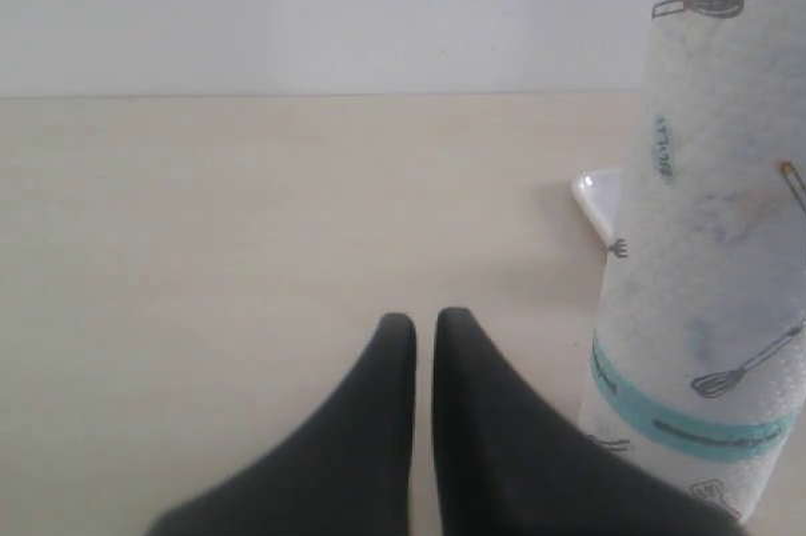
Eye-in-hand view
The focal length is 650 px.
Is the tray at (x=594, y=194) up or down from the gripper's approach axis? down
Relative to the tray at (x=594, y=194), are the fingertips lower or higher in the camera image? lower
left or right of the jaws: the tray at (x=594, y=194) right
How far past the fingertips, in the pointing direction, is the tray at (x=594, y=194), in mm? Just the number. 372
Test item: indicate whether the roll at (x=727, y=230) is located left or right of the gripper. right
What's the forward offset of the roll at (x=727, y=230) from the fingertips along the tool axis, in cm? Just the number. 8.2
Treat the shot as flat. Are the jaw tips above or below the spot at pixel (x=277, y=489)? above
